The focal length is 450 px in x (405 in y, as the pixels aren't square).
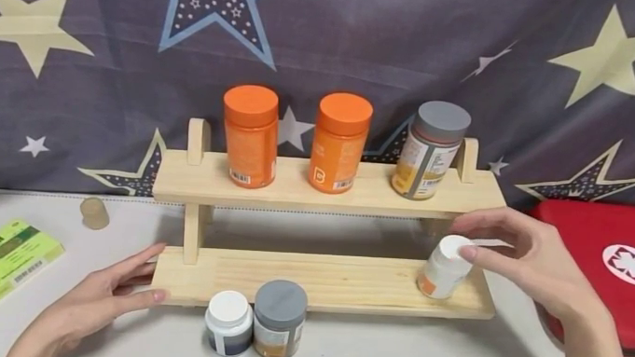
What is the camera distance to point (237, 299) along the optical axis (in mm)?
435

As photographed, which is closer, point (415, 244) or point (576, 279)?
point (576, 279)

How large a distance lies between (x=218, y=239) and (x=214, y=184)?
156 mm

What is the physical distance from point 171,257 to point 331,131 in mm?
248

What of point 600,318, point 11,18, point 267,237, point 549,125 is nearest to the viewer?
point 600,318

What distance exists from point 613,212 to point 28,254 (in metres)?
0.78

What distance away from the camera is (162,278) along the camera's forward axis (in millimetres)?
488

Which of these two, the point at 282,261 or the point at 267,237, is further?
the point at 267,237

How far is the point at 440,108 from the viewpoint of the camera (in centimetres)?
45.5

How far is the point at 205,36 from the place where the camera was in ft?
1.59

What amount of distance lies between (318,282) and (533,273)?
22.1 cm

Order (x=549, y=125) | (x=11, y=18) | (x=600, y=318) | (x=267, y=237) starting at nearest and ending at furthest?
(x=600, y=318) < (x=11, y=18) < (x=549, y=125) < (x=267, y=237)

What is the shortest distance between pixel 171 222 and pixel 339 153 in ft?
0.94

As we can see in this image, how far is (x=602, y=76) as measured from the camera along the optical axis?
1.704ft

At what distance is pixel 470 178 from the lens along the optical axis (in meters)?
0.54

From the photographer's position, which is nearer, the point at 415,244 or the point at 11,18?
the point at 11,18

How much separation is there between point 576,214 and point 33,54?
0.71 metres

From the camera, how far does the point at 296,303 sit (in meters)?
0.42

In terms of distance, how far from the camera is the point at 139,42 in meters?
0.50

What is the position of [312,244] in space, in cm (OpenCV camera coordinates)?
(-0.7, 10.2, 62.5)

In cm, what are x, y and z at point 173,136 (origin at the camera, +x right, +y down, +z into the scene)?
(-18.5, -5.9, 58.5)

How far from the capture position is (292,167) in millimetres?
522

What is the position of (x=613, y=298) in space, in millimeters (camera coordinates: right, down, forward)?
(357, 161, 540)
